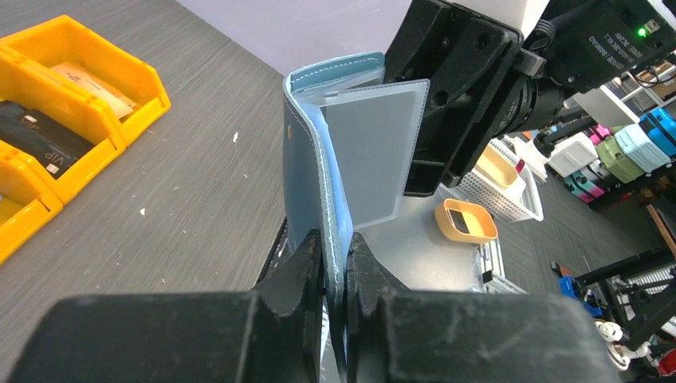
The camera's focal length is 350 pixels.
- How far from the surface at [633, 280] is the surface at [495, 108]? Measure in mm. Roughly is fine. Format: JSON
- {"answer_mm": 4284}
- For this photo, is the surface at [68, 70] or the surface at [495, 108] closer to the camera? Format: JSON
- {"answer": "surface at [495, 108]"}
- So how far away from us is the surface at [633, 280] in this picture? Measure in mm. Roughly is fine. Format: JSON
- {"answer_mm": 3314}
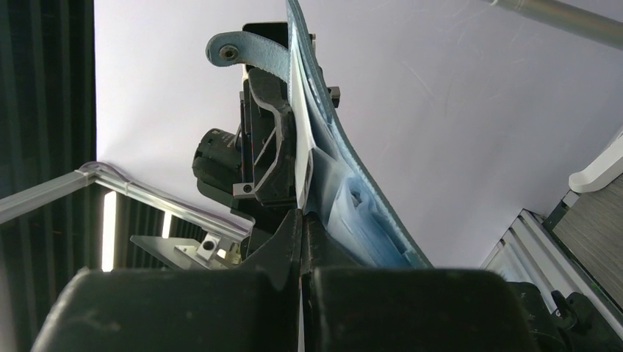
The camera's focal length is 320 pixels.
- How far from the surface at [255, 216] is the surface at [65, 17]? Measure in mm. Roughly is fine. Format: JSON
- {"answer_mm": 2318}
- So how far away from us is the surface at [65, 149] in this picture? Measure in mm. Roughly is fine. Format: JSON
- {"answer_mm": 2135}
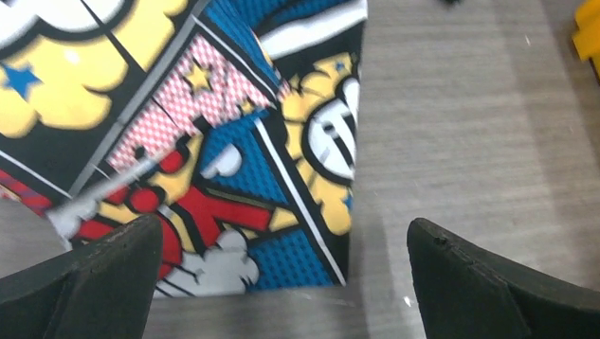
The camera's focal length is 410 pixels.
- How far from the surface at [204, 307] is the surface at [300, 290]? Measure in mm. Roughly is fine. Format: JSON
- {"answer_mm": 39}
- So how far away from us is the surface at [289, 102] in this picture? Measure in mm. Roughly is fine. Format: JSON
- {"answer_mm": 188}
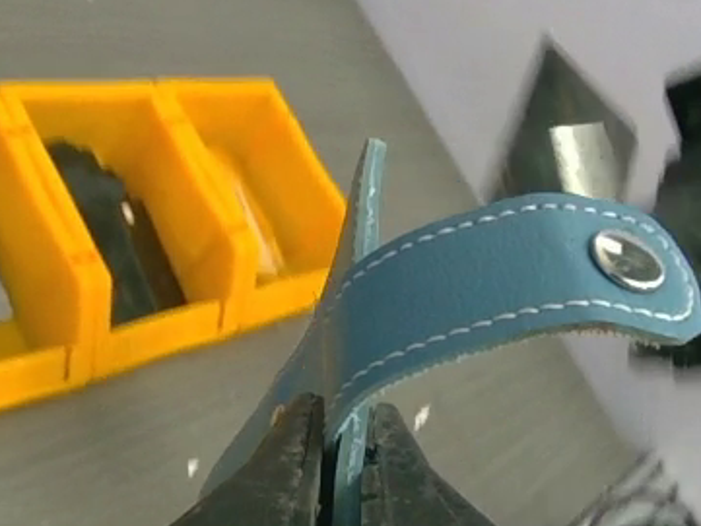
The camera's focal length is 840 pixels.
- How far from the surface at [171, 189] is the surface at [515, 381]? Measure in mm. Roughly is fine. Format: JSON
- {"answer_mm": 409}
- So how far away from us is the surface at [430, 393] in this picture? Measure in mm. Roughly is fine. Format: JSON
- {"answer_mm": 729}
